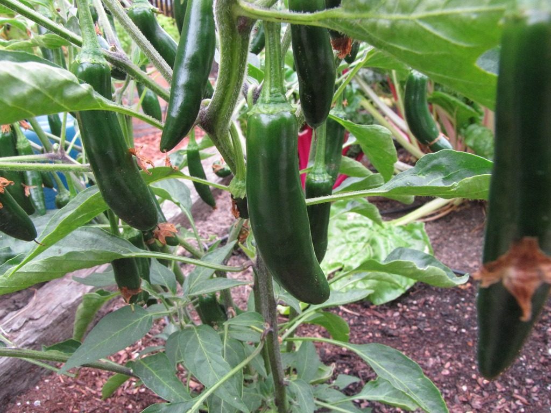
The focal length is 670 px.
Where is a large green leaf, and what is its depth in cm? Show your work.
Location: (111, 335)
Endpoints: (59, 370), (146, 312)
Span in pixels = sqrt((146 - 59)^2 + (370 - 312)^2) = 105 px
Actual span ≈ 6.6 cm
Distance from the camera = focal length * actual span / span in pixels = 670 * 6.6 / 105 = 42.1 cm
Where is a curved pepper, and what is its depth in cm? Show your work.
Location: (279, 187)
Endpoints: (266, 22), (297, 297)
Span in pixels = sqrt((297 - 266)^2 + (297 - 22)^2) = 277 px
Actual span ≈ 12.7 cm
Distance from the camera = focal length * actual span / span in pixels = 670 * 12.7 / 277 = 30.7 cm
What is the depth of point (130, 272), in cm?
44.5
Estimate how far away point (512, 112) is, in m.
0.22
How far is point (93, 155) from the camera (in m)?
0.35
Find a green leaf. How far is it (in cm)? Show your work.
Location: (441, 177)
Endpoints: (362, 193), (491, 171)
Span in pixels = sqrt((491 - 362)^2 + (193 - 171)^2) = 131 px
Actual span ≈ 7.2 cm
Distance from the camera = focal length * actual span / span in pixels = 670 * 7.2 / 131 = 36.8 cm
